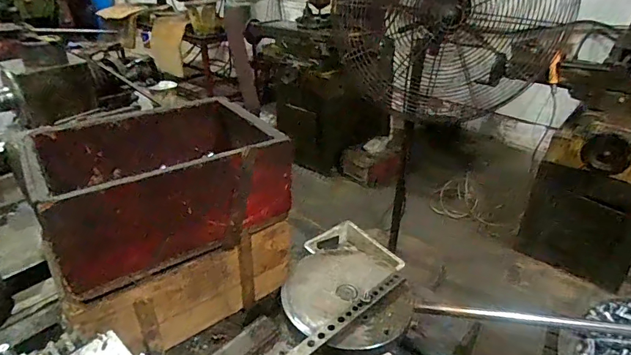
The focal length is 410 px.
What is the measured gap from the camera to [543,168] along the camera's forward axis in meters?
1.809

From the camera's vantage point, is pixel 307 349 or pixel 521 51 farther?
pixel 521 51

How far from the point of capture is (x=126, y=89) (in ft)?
4.088

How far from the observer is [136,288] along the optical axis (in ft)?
1.941

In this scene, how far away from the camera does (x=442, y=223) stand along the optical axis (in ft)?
7.614

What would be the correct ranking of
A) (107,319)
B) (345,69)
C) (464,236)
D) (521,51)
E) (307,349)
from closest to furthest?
(307,349)
(107,319)
(521,51)
(464,236)
(345,69)

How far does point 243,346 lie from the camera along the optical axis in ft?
1.786

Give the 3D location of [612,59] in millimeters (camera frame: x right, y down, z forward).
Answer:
(1150, -455, 1587)

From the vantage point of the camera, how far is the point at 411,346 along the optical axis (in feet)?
2.229

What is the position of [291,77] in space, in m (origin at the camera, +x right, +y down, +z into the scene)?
(-0.153, -0.634, 2.602)

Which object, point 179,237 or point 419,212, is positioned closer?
point 179,237

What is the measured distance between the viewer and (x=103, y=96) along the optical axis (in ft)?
3.978

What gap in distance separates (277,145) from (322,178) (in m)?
2.011

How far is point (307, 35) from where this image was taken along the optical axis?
2536mm

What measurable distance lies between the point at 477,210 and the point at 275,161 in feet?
6.188

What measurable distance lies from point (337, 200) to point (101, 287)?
214.4 cm

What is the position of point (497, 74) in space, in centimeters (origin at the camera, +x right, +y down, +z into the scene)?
(92.8, -52.5, 209.3)

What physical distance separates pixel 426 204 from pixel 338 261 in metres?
1.830

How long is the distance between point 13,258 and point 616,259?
214.9 cm

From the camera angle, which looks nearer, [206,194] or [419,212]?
[206,194]

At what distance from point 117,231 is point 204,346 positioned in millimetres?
277

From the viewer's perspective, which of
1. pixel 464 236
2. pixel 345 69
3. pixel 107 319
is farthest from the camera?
pixel 345 69

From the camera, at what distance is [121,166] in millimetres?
735
